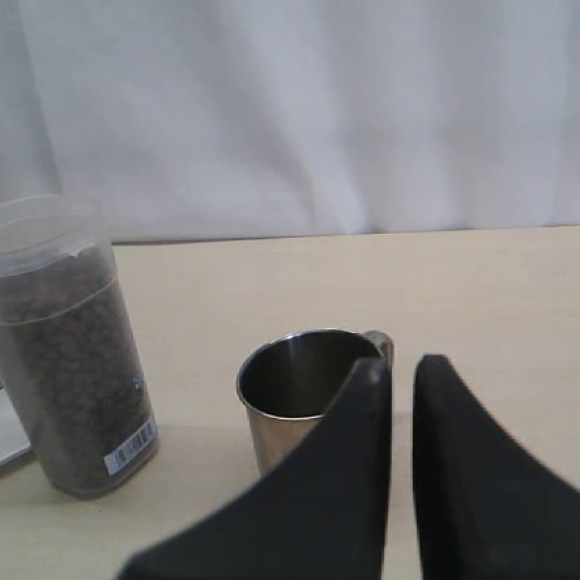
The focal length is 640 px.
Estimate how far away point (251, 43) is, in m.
0.61
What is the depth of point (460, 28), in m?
0.57
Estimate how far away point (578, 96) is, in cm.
59.4
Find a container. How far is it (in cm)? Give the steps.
Pixel: (67, 346)
Endpoints: (19, 201), (92, 498)
Apparent size = √((92 - 19)² + (498 - 201)²) = 306 px
Physical size ≈ 18.4 cm
Distance from the camera = focal length · physical size / apparent size = 640 · 18.4 / 306 = 38.5 cm
